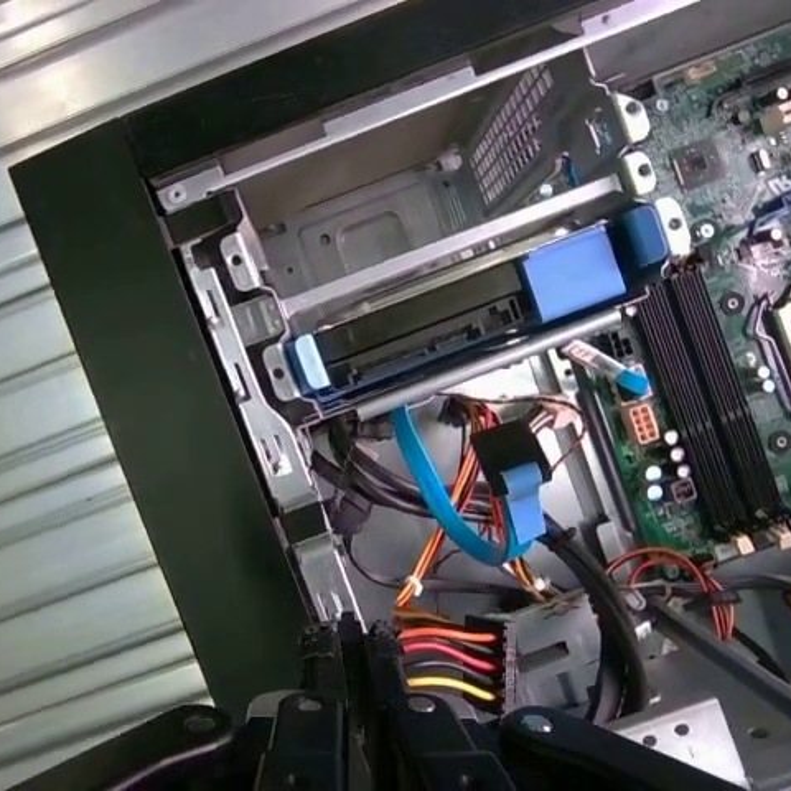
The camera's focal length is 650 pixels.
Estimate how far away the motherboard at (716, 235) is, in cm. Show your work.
Physical size ≈ 25.7 cm
Edge pixels: (716, 53), (716, 559)
Apparent size = 559 − 53 = 506 px
Depth = focal length × physical size ÷ apparent size = 650 × 25.7 ÷ 506 = 33.0 cm
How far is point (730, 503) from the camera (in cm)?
32.8
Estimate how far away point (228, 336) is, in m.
0.187
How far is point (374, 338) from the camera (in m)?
0.200
